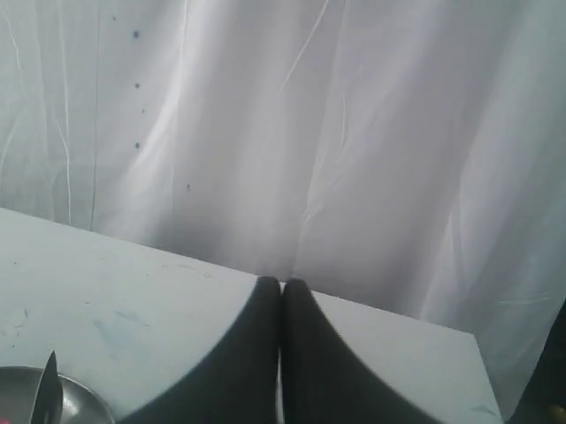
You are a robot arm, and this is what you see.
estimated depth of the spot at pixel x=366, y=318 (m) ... 0.687
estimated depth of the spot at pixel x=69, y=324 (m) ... 0.566
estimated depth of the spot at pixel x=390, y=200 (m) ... 0.718
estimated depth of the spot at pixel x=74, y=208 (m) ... 0.823
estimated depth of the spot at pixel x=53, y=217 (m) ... 0.837
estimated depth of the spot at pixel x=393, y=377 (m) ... 0.590
